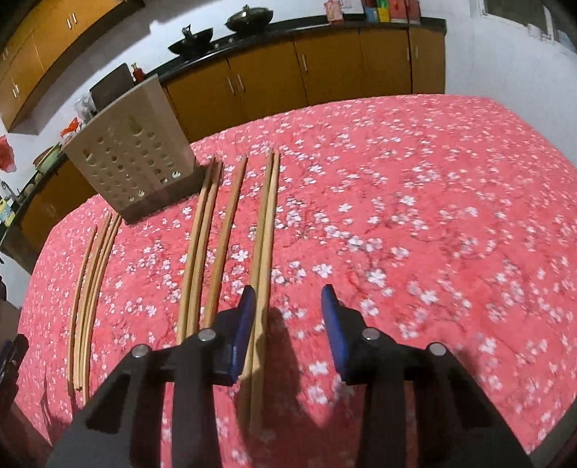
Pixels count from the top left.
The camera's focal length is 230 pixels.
pixel <425, 324> depth value (cm) = 11.1
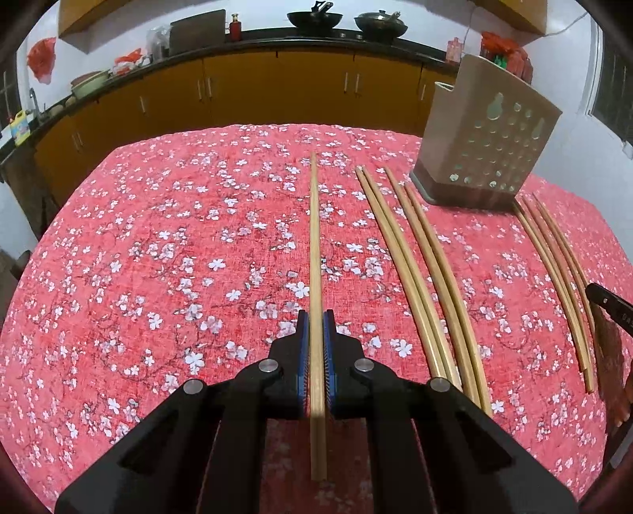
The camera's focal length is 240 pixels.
pixel <411, 72> depth value (cm) = 93.8
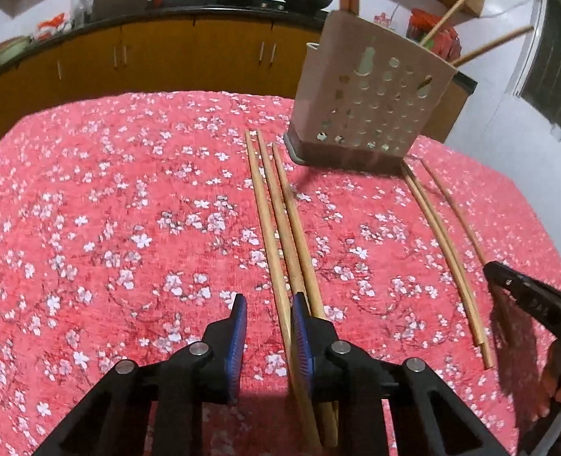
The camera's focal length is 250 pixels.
pixel <334, 249> depth value (cm) = 16.6
